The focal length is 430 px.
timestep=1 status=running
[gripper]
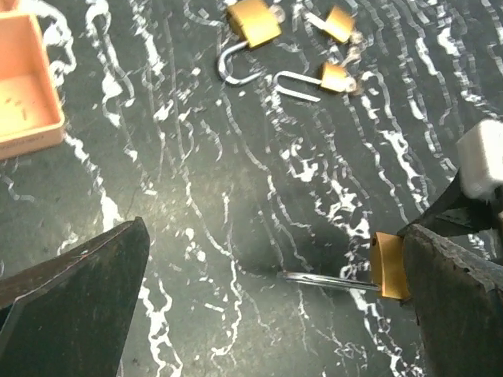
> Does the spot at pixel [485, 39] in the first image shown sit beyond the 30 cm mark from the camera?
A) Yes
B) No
A
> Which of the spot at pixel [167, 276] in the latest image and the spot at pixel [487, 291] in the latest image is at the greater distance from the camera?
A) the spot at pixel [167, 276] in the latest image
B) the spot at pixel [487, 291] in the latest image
A
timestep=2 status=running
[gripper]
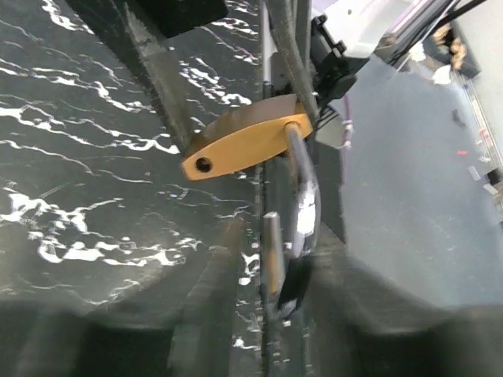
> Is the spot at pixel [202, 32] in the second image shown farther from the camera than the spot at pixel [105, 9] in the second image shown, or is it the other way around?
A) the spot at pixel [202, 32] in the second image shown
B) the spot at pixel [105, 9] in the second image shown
A
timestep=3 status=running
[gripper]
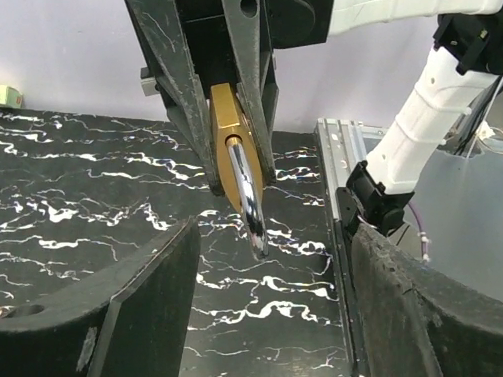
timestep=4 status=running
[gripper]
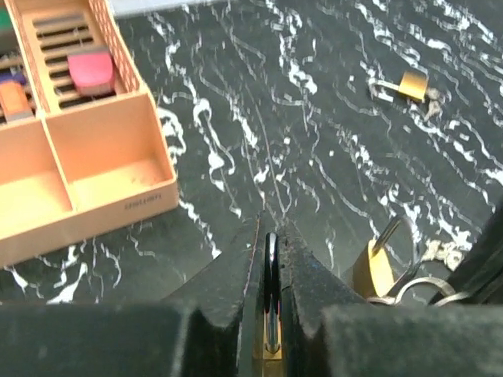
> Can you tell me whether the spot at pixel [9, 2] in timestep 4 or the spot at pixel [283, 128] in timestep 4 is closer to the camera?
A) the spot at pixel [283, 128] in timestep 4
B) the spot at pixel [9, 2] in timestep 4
B
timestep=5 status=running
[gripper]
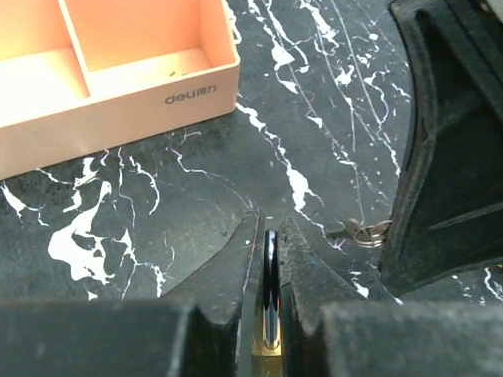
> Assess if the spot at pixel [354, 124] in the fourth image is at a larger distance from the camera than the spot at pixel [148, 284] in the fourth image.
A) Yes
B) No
A
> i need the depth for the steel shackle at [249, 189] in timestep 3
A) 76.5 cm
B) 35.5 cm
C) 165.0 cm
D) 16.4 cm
D
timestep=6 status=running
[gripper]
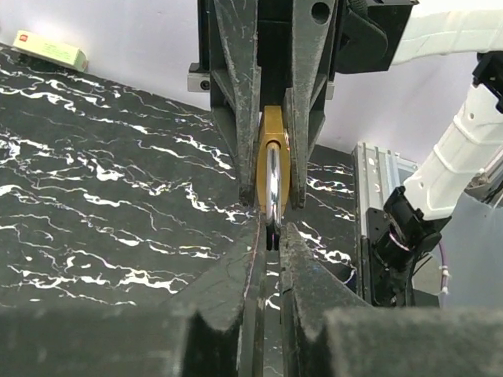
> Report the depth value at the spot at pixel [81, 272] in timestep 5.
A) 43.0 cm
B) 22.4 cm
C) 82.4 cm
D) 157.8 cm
B
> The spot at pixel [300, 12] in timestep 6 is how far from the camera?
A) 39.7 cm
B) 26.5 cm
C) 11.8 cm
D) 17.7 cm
D
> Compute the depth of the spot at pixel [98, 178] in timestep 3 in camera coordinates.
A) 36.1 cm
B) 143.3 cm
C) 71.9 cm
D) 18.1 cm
C
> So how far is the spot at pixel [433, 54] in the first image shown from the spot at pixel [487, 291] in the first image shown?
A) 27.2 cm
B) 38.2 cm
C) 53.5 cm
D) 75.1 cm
C
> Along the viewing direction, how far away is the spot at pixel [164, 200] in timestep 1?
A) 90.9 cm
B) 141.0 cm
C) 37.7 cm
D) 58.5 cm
C
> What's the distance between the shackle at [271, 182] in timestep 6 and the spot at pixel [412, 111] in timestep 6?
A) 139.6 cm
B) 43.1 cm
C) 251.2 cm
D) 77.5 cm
D
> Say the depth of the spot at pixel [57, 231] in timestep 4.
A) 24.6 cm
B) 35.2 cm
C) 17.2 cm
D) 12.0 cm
B
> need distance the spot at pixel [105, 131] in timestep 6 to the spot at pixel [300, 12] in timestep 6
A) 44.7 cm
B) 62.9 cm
B
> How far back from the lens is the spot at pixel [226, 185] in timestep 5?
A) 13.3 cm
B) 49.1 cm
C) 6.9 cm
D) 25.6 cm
D
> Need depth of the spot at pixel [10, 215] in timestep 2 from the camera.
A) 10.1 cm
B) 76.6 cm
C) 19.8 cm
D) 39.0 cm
D
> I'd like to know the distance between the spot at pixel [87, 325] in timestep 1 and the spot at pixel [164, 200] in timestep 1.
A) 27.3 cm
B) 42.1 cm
A
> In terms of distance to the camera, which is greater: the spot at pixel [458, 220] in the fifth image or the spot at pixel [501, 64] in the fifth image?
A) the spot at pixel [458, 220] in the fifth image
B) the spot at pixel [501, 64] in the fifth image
A
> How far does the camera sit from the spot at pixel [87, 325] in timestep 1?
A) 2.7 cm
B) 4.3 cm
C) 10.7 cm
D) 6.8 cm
C
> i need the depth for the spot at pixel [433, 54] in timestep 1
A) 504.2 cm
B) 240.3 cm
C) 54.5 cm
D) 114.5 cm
C
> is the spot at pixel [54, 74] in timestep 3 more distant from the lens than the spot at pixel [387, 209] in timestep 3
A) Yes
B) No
A
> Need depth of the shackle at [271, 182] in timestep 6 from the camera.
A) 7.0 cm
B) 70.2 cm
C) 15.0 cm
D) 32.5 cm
C
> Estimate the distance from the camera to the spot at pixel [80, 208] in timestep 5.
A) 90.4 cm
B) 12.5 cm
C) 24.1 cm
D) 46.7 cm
C
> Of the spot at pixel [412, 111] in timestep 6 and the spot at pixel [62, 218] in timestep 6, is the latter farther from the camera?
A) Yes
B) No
B
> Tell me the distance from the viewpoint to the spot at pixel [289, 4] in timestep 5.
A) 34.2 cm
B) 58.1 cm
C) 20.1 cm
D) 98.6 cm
A
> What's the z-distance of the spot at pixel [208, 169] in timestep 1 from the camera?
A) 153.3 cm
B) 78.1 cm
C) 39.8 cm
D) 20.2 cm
C
